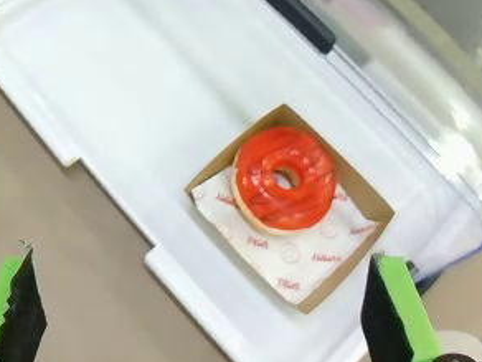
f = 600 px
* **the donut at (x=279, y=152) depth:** 50.3 cm
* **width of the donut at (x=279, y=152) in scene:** 9.0 cm
